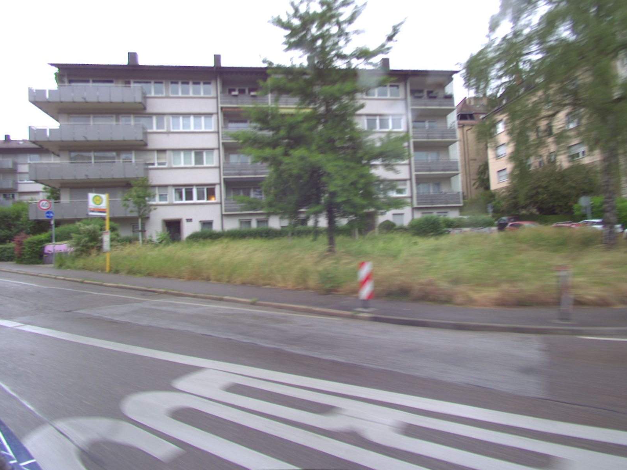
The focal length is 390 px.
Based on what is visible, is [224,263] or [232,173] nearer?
[224,263]

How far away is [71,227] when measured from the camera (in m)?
19.9

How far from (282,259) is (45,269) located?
1066 cm

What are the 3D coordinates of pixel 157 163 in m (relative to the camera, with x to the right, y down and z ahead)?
(-12.37, -5.46, 30.70)

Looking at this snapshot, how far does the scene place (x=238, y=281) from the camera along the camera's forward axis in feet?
34.4

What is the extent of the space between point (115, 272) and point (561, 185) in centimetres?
3998

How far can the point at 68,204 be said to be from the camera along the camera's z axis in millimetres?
28173

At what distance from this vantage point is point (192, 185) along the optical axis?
31140mm

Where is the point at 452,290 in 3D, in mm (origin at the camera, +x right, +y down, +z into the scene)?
(2981, 1159, 8467)

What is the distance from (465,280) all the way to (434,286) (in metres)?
0.69

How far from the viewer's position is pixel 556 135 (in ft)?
47.7

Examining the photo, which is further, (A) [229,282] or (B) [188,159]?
(B) [188,159]

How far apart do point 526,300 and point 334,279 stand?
4.41m

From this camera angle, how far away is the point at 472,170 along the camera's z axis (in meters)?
66.3

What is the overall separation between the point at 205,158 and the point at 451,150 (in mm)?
21616

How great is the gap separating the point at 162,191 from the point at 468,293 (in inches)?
1086

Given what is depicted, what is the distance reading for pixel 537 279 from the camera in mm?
8327

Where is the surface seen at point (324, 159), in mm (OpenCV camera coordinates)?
(366, -2444, 13034)

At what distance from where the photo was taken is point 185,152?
31.6 meters

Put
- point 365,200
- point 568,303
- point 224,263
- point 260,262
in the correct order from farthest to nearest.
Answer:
point 365,200 → point 224,263 → point 260,262 → point 568,303

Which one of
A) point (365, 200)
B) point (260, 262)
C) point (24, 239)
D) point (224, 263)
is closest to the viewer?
point (260, 262)

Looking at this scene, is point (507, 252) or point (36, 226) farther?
point (36, 226)

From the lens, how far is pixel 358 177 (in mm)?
13991
